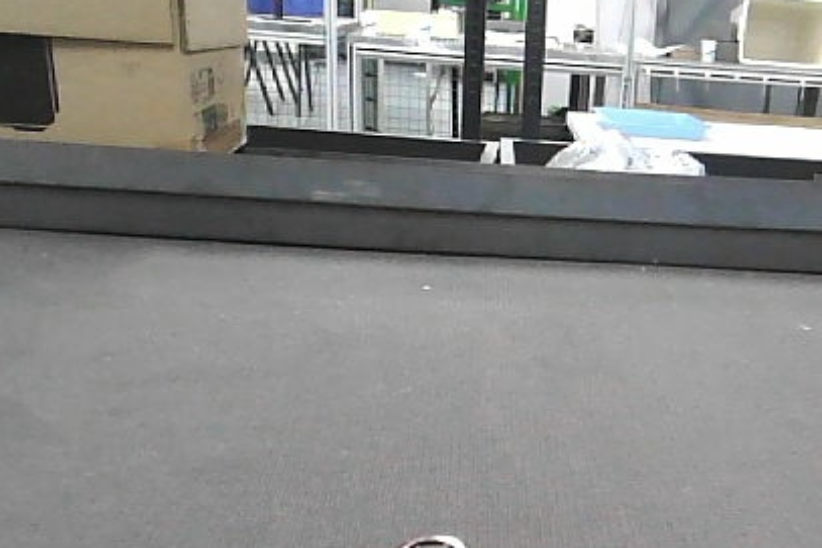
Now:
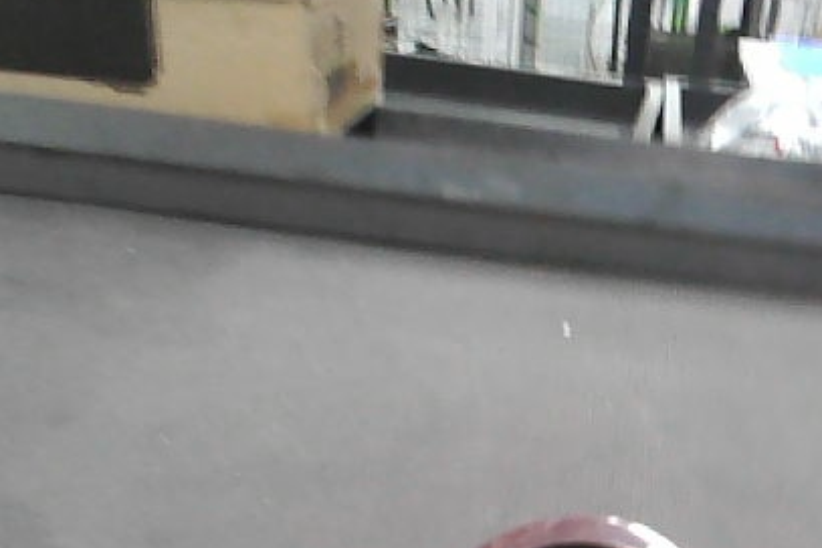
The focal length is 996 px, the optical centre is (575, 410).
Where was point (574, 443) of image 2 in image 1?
[438, 349]
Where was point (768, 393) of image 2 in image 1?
[589, 317]
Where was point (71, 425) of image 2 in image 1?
[29, 354]
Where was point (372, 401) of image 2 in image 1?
[273, 333]
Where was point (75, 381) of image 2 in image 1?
[23, 330]
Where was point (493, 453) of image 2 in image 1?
[375, 357]
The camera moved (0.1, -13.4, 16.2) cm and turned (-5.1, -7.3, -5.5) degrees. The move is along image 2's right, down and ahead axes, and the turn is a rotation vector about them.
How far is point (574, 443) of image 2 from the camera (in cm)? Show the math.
Match in image 1: (438, 349)
Lens distortion: small
Without the rotation = (438, 349) rotated by (5.1, 7.3, 5.5) degrees = (576, 253)
Disparity in y = 253 - 443 = -190 px
Pixels from centre = 253 - 410 = -157 px
Depth = (focal length * move down - pixels from centre * move ahead) / disparity = (996 * (-13.4) - (-157) * 16.2) / (-190) = (-13346.4 - (-2543.4)) / (-190) = -10803 / (-190) = 56.9 cm
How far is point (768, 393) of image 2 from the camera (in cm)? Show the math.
Match in image 1: (589, 317)
Lens distortion: small
Without the rotation = (589, 317) rotated by (5.1, 7.3, 5.5) degrees = (731, 233)
Disparity in y = 233 - 393 = -160 px
Pixels from centre = 233 - 410 = -177 px
Depth = (focal length * move down - pixels from centre * move ahead) / disparity = (996 * (-13.4) - (-177) * 16.2) / (-160) = (-13346.4 - (-2867.4)) / (-160) = -10479 / (-160) = 65.5 cm
